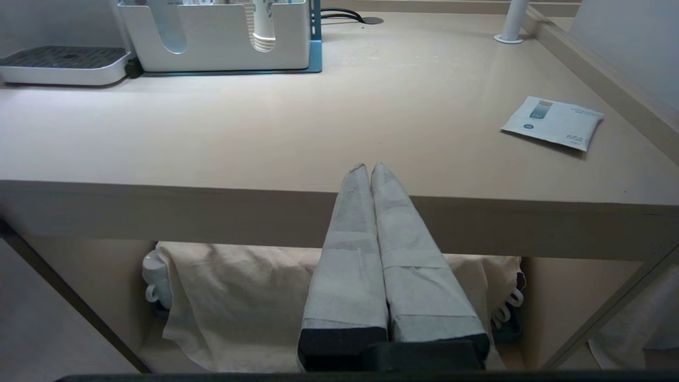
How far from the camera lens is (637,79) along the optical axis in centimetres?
49.1

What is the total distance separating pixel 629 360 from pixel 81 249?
1.04m

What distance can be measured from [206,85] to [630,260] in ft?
2.05

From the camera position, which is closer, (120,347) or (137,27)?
(137,27)

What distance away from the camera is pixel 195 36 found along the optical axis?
0.54m

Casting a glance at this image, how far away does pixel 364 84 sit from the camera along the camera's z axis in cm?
54.9

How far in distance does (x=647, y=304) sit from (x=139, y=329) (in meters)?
1.01

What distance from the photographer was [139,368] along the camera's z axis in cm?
72.2

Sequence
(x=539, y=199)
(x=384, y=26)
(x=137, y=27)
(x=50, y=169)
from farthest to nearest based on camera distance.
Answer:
1. (x=384, y=26)
2. (x=137, y=27)
3. (x=50, y=169)
4. (x=539, y=199)

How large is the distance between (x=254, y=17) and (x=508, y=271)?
62.7 cm

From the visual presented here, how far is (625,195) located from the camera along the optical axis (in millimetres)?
353

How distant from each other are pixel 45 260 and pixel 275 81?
0.42 meters

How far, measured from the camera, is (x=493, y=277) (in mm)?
643

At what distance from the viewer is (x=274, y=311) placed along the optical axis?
710 mm

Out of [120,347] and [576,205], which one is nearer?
[576,205]

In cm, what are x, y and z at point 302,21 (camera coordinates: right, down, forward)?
(-5.6, -26.6, 53.0)

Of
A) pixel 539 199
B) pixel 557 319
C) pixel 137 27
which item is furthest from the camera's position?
pixel 557 319

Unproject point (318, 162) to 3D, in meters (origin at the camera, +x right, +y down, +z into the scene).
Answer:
(-0.024, -0.037, 0.393)

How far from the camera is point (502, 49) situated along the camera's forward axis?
662 millimetres

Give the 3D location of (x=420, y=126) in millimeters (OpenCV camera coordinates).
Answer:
(107, -89, 452)

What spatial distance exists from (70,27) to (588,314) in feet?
3.13

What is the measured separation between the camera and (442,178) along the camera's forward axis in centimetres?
37.3

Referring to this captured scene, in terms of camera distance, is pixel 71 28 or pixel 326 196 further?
pixel 71 28
